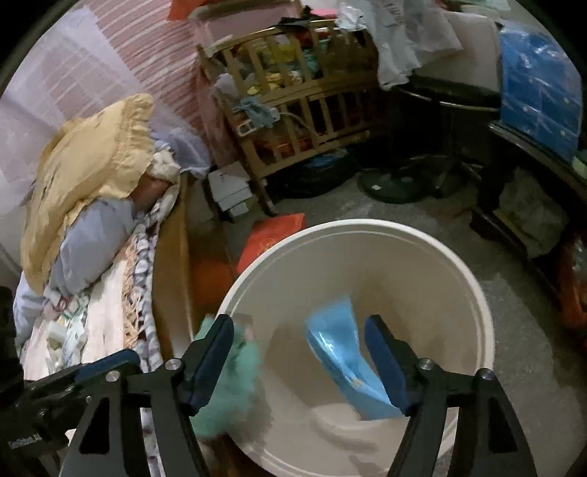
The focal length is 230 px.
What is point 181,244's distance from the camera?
34.2 centimetres

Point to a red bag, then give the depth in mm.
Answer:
(272,235), 823 mm

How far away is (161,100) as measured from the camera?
0.97 meters

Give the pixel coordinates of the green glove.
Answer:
[228,385]

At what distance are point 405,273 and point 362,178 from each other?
890 millimetres

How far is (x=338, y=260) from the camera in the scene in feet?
0.93

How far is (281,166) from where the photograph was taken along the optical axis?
0.94m

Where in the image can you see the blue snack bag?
(338,341)

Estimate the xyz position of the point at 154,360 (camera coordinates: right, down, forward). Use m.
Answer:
(-0.151, 0.109, 0.191)

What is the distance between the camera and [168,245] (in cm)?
35.4

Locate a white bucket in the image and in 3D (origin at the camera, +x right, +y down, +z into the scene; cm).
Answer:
(367, 224), at (8.1, -3.9, 24.5)

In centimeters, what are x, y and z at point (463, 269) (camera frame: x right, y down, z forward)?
(16.0, 1.0, 17.2)

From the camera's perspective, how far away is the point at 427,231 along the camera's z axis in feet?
2.50

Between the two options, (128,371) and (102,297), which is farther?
(102,297)

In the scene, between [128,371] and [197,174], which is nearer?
[128,371]

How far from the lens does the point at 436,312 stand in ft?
0.73

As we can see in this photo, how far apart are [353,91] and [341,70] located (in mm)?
115

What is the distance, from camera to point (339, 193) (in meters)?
1.05

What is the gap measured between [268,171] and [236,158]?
0.48m

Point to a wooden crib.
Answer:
(294, 110)

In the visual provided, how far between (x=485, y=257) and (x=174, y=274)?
35.84 inches

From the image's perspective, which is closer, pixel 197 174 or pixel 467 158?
pixel 197 174
